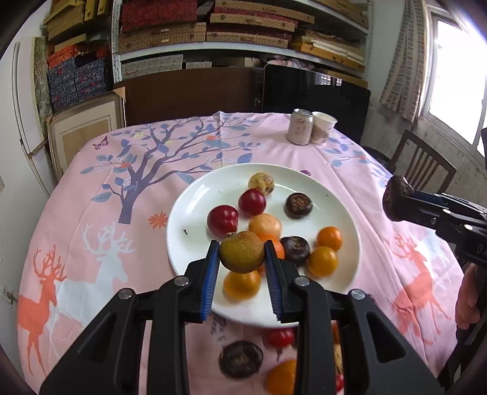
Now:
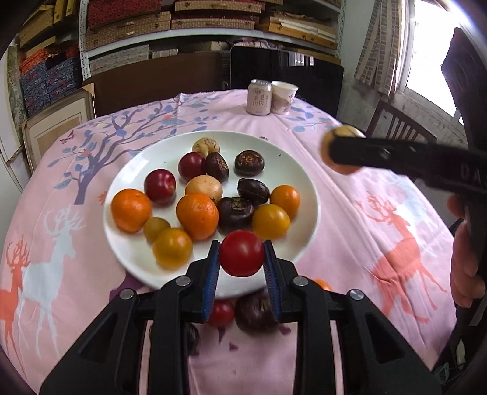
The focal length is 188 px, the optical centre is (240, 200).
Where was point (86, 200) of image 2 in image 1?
[133, 219]
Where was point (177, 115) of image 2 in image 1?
[220, 137]
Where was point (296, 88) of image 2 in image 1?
[335, 121]
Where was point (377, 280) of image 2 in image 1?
[396, 309]
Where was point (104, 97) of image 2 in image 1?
[135, 103]
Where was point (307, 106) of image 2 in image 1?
[341, 136]
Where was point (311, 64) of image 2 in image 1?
[338, 85]
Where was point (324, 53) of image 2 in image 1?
[352, 75]
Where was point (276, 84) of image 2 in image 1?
[316, 115]
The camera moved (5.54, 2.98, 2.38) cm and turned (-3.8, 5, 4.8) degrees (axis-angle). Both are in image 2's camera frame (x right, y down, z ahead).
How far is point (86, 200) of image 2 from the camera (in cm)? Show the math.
Match in image 1: (133, 219)
Lens distortion: too large to triangulate
Depth ≈ 21.9 cm
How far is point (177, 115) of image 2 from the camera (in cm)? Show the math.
Match in image 1: (220, 137)
Lens distortion: too large to triangulate
Depth ≈ 42.8 cm
